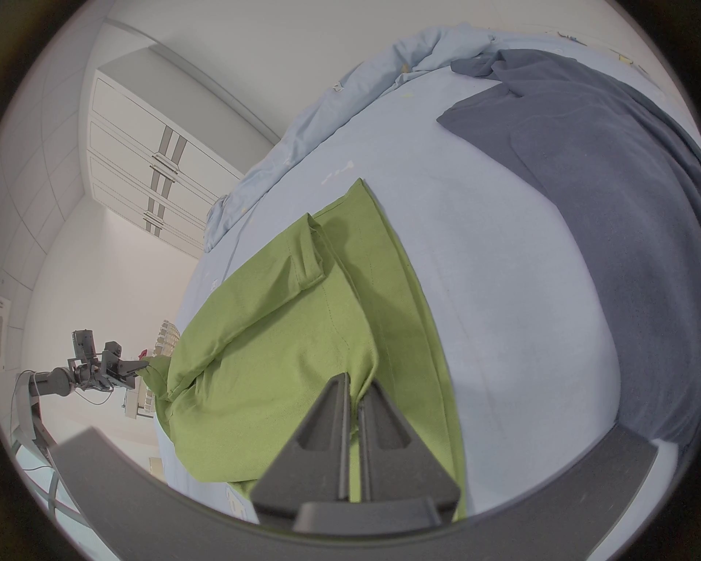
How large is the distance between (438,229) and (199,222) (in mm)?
1929

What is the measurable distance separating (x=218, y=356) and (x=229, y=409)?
0.070m

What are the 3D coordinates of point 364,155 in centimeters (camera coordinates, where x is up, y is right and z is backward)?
(16.1, 1.9, -21.6)

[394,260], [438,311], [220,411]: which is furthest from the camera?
[220,411]

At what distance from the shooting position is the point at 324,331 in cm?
11.5

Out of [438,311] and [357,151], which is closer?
[438,311]

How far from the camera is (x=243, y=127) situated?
101.6 cm

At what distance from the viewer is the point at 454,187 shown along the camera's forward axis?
11.4 cm

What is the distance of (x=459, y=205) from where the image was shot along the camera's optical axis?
10.7 centimetres

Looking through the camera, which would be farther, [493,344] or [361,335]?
[361,335]

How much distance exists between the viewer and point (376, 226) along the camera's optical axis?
5.49 inches

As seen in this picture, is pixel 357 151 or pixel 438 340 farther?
pixel 357 151

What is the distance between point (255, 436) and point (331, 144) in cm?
45.8

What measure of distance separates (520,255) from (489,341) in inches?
1.82

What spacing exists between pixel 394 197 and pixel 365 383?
5.40 inches

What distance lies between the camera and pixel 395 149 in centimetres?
18.0

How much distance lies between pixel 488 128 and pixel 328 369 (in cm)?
21.8

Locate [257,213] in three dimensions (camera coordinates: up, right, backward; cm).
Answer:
(16.9, -23.0, -42.9)

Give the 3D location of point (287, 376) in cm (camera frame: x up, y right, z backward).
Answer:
(-6.4, -4.2, -11.6)

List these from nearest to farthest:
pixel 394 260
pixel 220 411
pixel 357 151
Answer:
pixel 394 260 → pixel 220 411 → pixel 357 151

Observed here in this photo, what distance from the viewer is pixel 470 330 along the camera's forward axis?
77 millimetres

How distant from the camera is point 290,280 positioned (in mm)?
145

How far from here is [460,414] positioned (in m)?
0.063
